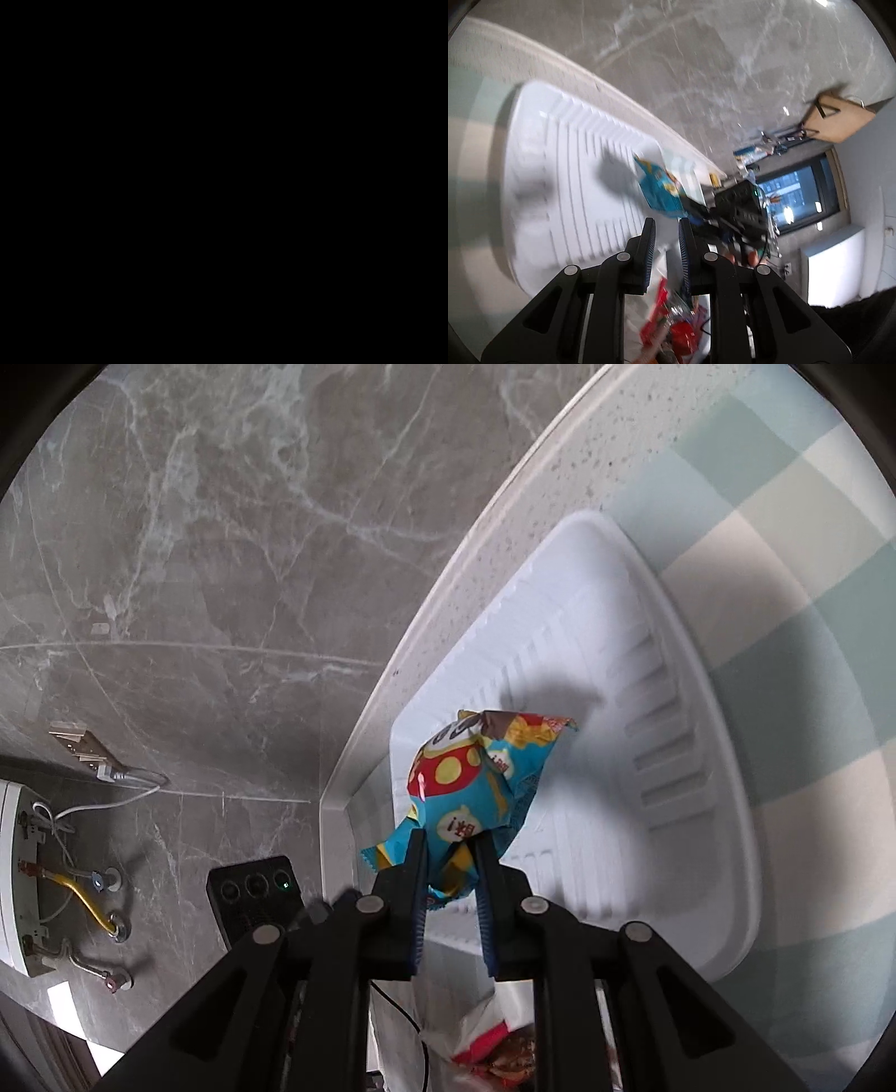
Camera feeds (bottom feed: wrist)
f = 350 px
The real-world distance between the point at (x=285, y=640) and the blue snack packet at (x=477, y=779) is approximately 7.5 inches.
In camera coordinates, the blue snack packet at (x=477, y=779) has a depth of 4.7 inches.
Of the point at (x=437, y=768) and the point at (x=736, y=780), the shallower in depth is the point at (x=736, y=780).
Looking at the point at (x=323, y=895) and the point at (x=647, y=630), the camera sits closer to the point at (x=647, y=630).
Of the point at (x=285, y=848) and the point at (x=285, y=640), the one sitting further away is the point at (x=285, y=848).
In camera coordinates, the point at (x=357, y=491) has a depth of 5.1 inches.
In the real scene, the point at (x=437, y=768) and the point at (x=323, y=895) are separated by 23.1 inches, point to point.
